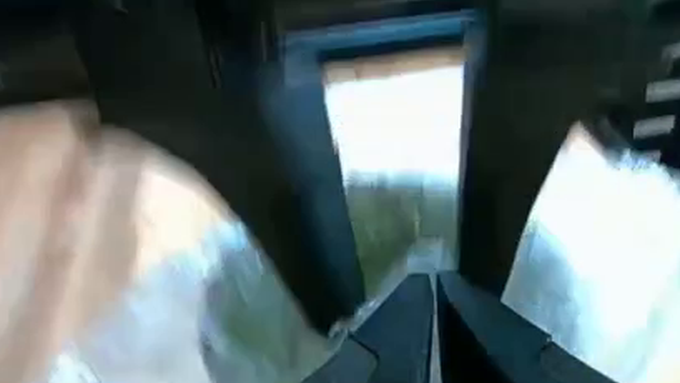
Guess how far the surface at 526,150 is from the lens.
10 cm.
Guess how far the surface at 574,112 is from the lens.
9 cm.
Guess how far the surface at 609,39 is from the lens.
9 cm.
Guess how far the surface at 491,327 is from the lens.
8 cm.
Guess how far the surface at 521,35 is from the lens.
9 cm.
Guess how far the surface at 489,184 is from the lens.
10 cm.
